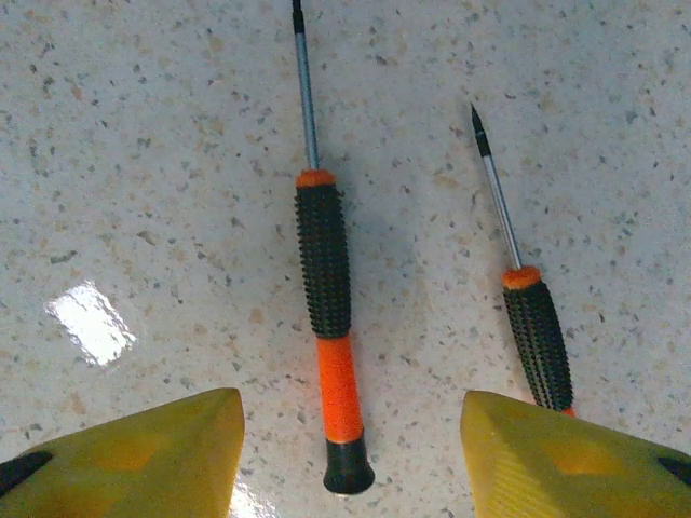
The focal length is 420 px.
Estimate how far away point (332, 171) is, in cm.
12.2
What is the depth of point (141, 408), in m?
0.129
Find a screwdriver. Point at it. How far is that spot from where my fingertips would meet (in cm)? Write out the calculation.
Where the fingertips would meet: at (351, 412), depth: about 9.3 cm
Screwdriver: at (349, 475), depth: about 12.5 cm
Forward = object depth - fingertip depth = 12.5 - 9.3 = 3.2 cm
Right of the fingertips: about 0.0 cm
Down from the fingertips: about 3.1 cm
Straight-line distance = sqrt(forward^2 + right^2 + down^2) = sqrt(3.2^2 + 0.0^2 + 3.1^2) = 4.5 cm
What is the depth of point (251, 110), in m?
0.117
